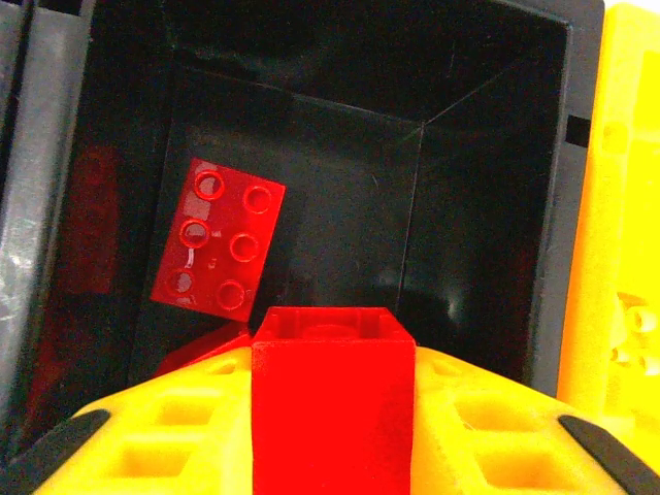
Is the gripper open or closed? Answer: Closed around a red block
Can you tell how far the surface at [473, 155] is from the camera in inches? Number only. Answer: 5
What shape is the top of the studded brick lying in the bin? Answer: Rectangular
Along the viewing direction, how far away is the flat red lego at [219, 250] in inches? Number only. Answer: 5
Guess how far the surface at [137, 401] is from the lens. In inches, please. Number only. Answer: 3
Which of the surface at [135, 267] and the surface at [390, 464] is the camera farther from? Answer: surface at [135, 267]
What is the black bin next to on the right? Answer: The black bin is next to a yellow object on its right.
